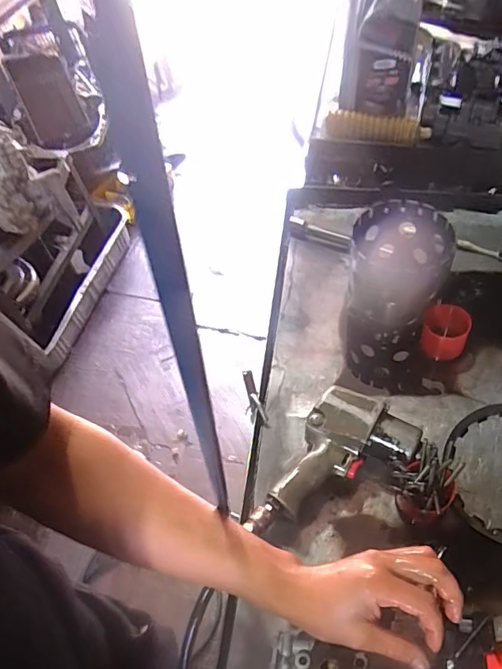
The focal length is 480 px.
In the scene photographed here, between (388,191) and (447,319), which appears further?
(388,191)

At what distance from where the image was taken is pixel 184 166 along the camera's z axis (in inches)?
112.36

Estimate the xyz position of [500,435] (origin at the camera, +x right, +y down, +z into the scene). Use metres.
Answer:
(0.331, 0.134, 0.576)

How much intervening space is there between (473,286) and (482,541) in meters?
0.887

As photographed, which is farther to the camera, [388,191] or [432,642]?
[388,191]

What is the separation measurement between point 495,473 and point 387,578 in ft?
0.981

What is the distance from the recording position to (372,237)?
770 mm

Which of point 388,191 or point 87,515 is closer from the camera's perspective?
point 87,515

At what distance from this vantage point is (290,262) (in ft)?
2.701

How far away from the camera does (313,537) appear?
527mm

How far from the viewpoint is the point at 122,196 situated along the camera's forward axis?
2506 mm

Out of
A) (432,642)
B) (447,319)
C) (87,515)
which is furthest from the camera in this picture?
(447,319)

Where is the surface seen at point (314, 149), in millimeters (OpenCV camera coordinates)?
(130, -304, 964)

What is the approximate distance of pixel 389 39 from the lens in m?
0.917

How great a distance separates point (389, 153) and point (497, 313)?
56.9 centimetres

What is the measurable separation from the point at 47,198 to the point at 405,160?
1.277 m

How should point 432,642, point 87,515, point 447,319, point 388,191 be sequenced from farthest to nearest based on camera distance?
point 388,191
point 447,319
point 87,515
point 432,642

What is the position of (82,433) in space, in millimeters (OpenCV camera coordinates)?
(-129, 87, 403)

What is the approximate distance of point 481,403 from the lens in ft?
1.986

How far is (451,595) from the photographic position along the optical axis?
0.327 metres

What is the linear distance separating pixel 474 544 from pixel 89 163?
7.513ft

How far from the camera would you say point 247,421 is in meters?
1.615

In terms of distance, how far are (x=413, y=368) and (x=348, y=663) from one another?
0.477 meters
